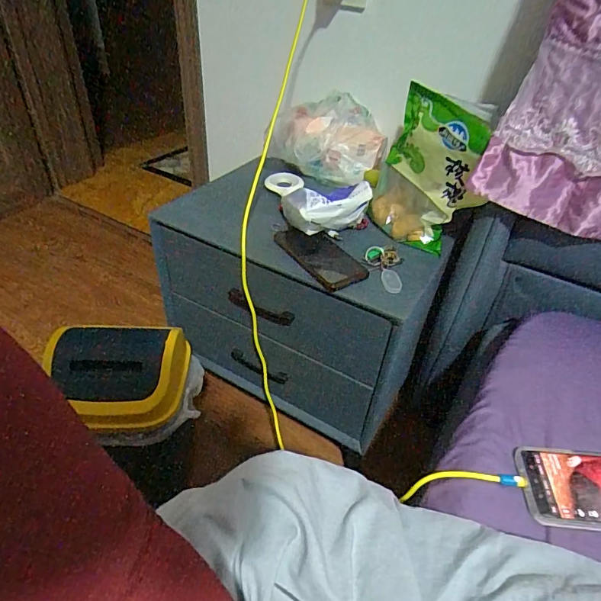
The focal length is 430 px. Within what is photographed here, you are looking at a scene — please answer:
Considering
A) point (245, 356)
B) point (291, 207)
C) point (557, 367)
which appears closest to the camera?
point (557, 367)

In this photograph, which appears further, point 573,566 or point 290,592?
point 573,566

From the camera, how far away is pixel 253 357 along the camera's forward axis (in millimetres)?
843

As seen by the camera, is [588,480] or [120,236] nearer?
[588,480]

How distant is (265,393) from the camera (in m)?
0.88

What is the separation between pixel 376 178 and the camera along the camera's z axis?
2.590 ft

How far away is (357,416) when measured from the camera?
0.78m

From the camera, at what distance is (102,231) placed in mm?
1558

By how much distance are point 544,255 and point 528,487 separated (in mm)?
368

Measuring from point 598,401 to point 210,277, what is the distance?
23.96 inches

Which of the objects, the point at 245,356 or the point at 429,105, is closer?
the point at 429,105

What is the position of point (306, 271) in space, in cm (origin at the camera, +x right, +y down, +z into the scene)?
(1.0, -4.3, 65.0)

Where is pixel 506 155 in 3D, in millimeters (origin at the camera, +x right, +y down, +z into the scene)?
(279, -196, 580)

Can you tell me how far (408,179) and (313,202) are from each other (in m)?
0.18

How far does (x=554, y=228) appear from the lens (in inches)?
23.31

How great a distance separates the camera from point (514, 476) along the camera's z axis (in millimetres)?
454

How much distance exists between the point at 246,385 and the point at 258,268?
1.050 ft

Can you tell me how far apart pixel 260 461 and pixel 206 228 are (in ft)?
1.45

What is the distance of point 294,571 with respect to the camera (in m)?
0.35

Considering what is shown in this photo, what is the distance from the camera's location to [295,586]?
0.34m

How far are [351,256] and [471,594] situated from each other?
0.47 m

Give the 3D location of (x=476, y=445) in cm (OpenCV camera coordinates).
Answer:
(20.2, 16.7, 49.3)

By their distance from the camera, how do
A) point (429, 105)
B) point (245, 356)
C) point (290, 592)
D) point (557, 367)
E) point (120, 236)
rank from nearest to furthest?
point (290, 592) < point (557, 367) < point (429, 105) < point (245, 356) < point (120, 236)
